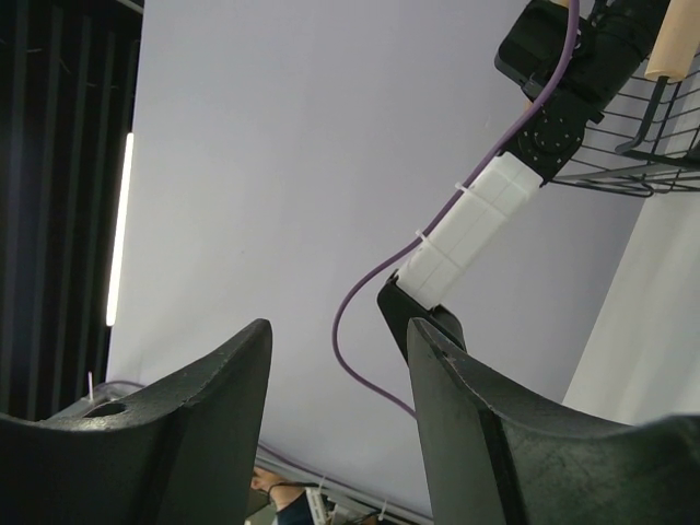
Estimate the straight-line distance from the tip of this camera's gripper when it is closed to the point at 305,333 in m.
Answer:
0.73

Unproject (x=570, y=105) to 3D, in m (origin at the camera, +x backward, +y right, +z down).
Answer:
(-0.395, 0.205, -0.149)

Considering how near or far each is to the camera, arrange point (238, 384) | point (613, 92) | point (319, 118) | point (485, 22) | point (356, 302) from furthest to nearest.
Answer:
point (356, 302), point (319, 118), point (485, 22), point (613, 92), point (238, 384)

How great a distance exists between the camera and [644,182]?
587 mm

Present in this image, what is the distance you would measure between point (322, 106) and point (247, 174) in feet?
0.63

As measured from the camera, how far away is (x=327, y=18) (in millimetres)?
727

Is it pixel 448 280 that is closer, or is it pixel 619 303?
pixel 448 280

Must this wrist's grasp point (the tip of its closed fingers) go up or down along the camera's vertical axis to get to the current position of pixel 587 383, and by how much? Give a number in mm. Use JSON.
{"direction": "down", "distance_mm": 155}

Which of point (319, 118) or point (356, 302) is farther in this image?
point (356, 302)

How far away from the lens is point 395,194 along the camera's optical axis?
2.507ft

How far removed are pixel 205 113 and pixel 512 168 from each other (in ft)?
2.07

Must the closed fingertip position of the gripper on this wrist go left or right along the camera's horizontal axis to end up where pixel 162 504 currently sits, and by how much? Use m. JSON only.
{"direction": "left", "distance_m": 0.024}

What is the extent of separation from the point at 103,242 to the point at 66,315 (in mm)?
443

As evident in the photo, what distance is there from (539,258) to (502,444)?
2.405 feet

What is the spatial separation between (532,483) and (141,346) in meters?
1.05

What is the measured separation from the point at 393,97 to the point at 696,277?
0.50 m

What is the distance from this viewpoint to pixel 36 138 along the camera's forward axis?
1866mm

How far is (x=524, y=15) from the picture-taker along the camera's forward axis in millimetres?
401

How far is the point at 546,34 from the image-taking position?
1.304 feet

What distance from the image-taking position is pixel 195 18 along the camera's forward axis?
782 mm

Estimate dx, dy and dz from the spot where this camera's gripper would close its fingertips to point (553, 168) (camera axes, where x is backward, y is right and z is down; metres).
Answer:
(-0.252, 0.196, -0.112)

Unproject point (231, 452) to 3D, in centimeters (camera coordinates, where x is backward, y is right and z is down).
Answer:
(-9.4, -2.6, 4.1)

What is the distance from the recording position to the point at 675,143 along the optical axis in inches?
22.06

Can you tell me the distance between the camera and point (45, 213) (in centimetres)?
201.5

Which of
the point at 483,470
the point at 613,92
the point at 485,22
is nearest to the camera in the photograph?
the point at 483,470

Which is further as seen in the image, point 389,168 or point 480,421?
point 389,168

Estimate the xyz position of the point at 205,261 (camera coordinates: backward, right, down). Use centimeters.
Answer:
(-88.6, -29.9, -0.9)
